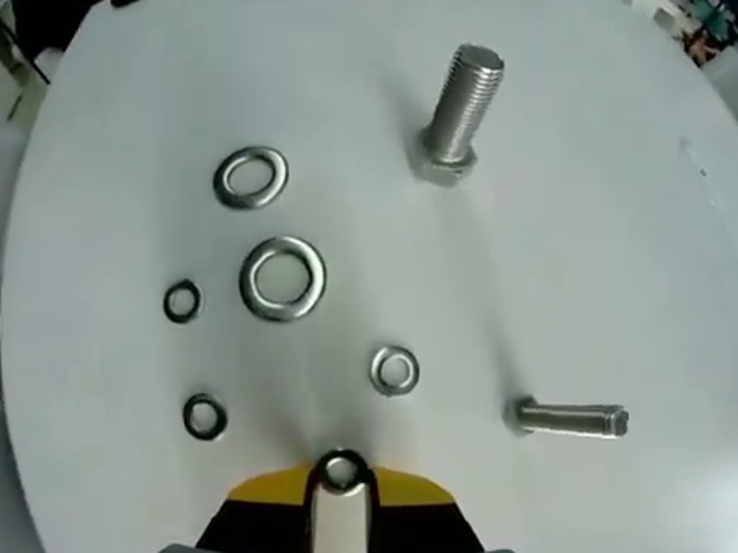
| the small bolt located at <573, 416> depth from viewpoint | 92 mm. |
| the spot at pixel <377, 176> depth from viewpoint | 156 mm. |
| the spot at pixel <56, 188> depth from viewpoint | 144 mm. |
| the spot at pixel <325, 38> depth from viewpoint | 195 mm. |
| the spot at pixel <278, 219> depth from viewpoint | 145 mm. |
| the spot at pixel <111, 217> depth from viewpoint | 139 mm. |
